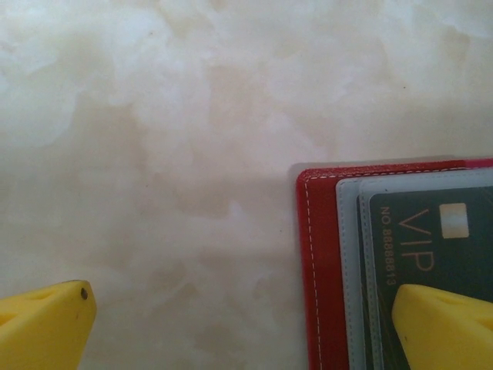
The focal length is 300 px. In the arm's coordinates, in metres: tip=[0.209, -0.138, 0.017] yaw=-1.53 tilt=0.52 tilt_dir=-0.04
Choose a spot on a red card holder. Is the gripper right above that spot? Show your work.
Red card holder: pixel (316, 184)
Spot straight below the gripper: (242, 290)
Offset right in the picture ≈ 0.023 m
Offset up in the picture ≈ 0.036 m
Picture right, in the arm's axes = (cos(yaw), sin(yaw)) = (cos(-1.53), sin(-1.53)) = (0.041, -0.999)
Picture up, in the arm's axes = (-sin(yaw), cos(yaw)) = (0.999, 0.041)
Move = offset right · picture right + offset up · picture up = 0.023 · (0.041, -0.999) + 0.036 · (0.999, 0.041) = (0.037, -0.022) m
New position = tip + move = (0.209, -0.138) + (0.037, -0.022) = (0.246, -0.160) m
Distance to move = √(0.037² + (-0.022)²) = 0.043 m
Lined up (within 0.02 m)? 0.043 ≥ 0.02, so no
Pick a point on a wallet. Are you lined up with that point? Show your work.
Wallet: pixel (384, 227)
Spot straight below the gripper: (242, 290)
Offset right in the picture ≈ 0.043 m
Offset up in the picture ≈ 0.022 m
Picture right, in the arm's axes = (cos(yaw), sin(yaw)) = (cos(-1.53), sin(-1.53)) = (0.041, -0.999)
Picture up, in the arm's axes = (-sin(yaw), cos(yaw)) = (0.999, 0.041)
Move = offset right · picture right + offset up · picture up = 0.043 · (0.041, -0.999) + 0.022 · (0.999, 0.041) = (0.024, -0.042) m
New position = tip + move = (0.209, -0.138) + (0.024, -0.042) = (0.233, -0.180) m
Distance to move = √(0.024² + (-0.042)²) = 0.048 m
Lined up (within 0.02 m)? 0.048 ≥ 0.02, so no
